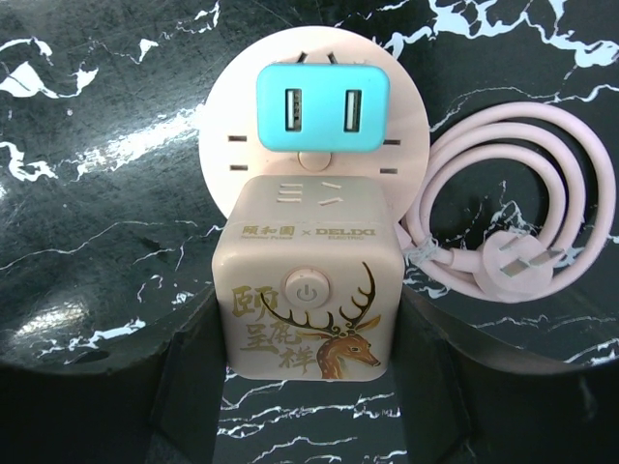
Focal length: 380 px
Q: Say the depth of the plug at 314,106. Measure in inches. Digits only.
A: 4.5
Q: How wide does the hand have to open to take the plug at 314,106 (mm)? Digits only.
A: 25
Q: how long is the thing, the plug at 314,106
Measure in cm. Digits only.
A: 4.0
